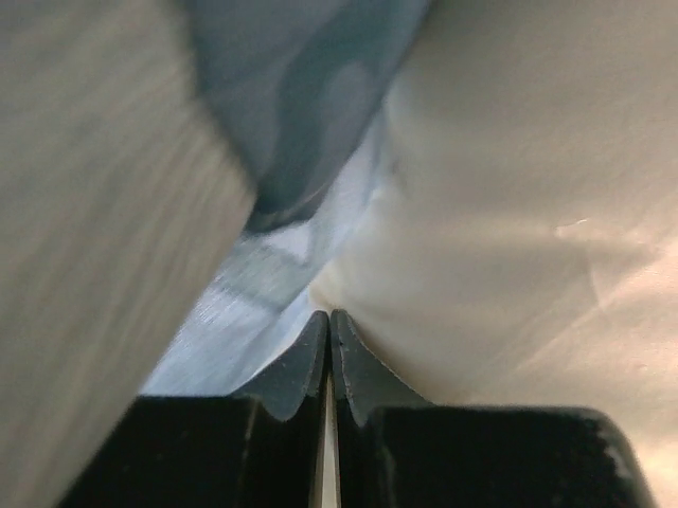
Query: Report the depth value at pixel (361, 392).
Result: 3 inches
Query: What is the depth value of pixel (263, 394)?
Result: 3 inches
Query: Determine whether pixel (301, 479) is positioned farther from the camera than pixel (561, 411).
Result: yes
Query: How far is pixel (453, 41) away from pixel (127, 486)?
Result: 4 inches
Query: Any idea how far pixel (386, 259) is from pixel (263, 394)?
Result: 2 inches
